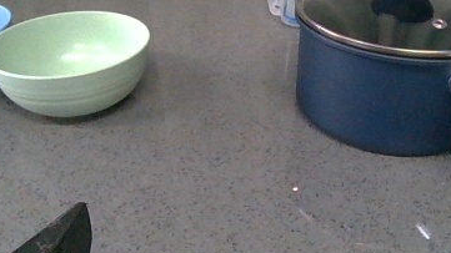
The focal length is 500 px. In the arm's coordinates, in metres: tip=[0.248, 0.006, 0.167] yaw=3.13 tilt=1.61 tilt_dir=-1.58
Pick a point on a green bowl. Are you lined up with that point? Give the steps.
Green bowl: at (63, 62)
Going straight down, the gripper lands: below the image
Error right in the image ≈ -0.188 m
Error up in the image ≈ 0.362 m
Image right, in the arm's axes = (cos(yaw), sin(yaw)) = (cos(3.13), sin(3.13)) = (-1.000, 0.012)
Image up, in the arm's axes = (-sin(yaw), cos(yaw)) = (-0.012, -1.000)
Move = error right · image right + error up · image up = -0.188 · (-1.000, 0.012) + 0.362 · (-0.012, -1.000) = (0.184, -0.364) m
New position = tip + move = (0.248, 0.006) + (0.184, -0.364) = (0.432, -0.358) m
Length of the move = √(0.184² + (-0.364)²) = 0.408 m
Lined up (within 0.02 m)? 0.408 ≥ 0.02, so no
